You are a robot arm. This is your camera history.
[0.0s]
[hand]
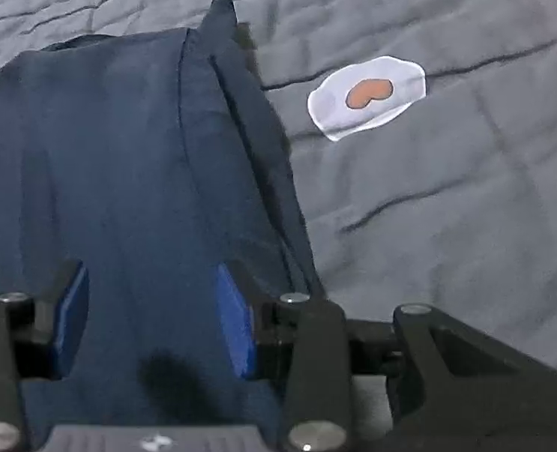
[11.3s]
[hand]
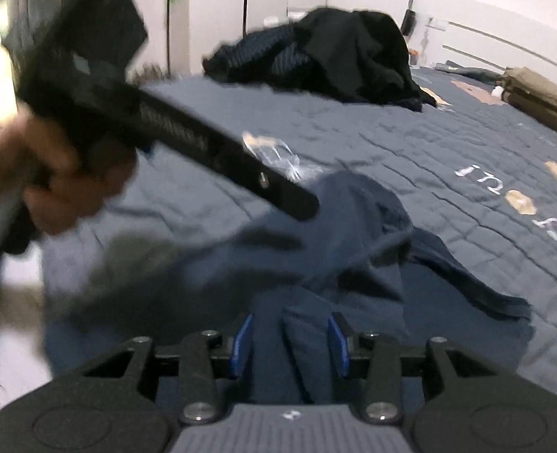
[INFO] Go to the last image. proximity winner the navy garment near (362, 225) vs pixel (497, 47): navy garment near (362, 225)
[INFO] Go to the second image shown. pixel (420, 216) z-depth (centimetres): 33.2
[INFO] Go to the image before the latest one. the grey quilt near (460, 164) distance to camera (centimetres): 24.9
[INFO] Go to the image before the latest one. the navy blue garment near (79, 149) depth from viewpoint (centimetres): 26.1
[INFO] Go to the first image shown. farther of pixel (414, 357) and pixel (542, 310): pixel (542, 310)
